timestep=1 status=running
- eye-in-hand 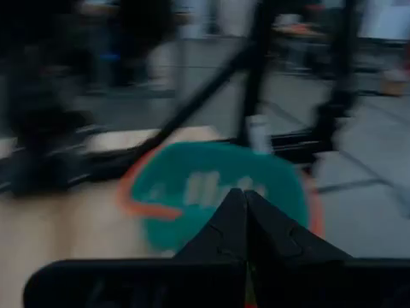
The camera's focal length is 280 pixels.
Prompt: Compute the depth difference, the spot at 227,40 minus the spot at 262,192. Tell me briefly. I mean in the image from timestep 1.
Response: 349.2 cm, approximately.

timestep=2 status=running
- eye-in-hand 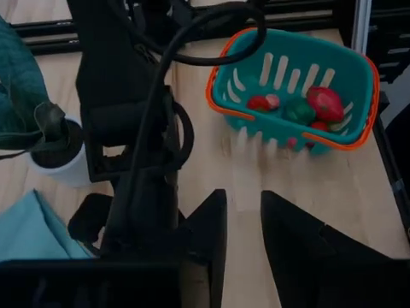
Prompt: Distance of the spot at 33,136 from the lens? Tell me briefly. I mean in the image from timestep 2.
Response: Maybe 33.0 cm.

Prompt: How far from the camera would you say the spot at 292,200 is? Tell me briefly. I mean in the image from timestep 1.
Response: It's roughly 35.8 cm from the lens.

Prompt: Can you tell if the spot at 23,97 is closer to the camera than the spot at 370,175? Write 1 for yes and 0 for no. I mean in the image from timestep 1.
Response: 1

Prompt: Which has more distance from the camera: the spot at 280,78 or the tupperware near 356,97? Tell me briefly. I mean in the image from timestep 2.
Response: Probably the spot at 280,78.

